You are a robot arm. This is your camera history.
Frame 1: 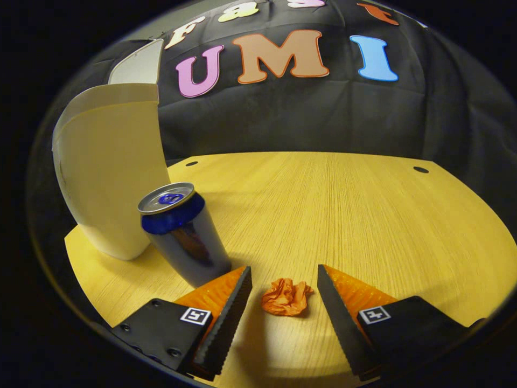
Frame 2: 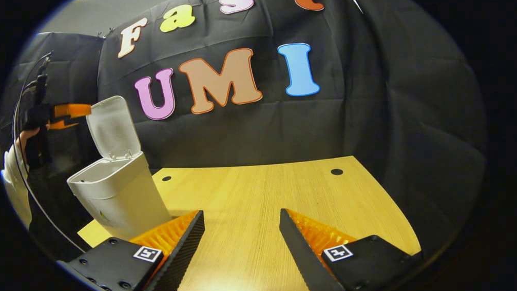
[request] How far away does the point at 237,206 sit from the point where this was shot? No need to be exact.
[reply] ~52 cm
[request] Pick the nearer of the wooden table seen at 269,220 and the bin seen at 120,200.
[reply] the bin
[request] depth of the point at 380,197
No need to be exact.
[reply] ~43 cm
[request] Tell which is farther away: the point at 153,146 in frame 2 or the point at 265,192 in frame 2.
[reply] the point at 153,146 in frame 2
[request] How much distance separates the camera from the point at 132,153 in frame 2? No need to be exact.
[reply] ~36 cm
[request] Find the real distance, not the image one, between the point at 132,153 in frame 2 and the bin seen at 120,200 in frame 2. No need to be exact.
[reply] ~16 cm
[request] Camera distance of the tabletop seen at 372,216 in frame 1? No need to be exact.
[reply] ~22 cm
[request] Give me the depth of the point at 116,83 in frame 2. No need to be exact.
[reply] ~74 cm
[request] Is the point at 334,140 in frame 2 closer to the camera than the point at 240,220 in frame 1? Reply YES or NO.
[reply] NO
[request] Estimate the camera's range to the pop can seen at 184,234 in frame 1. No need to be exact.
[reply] ~12 cm
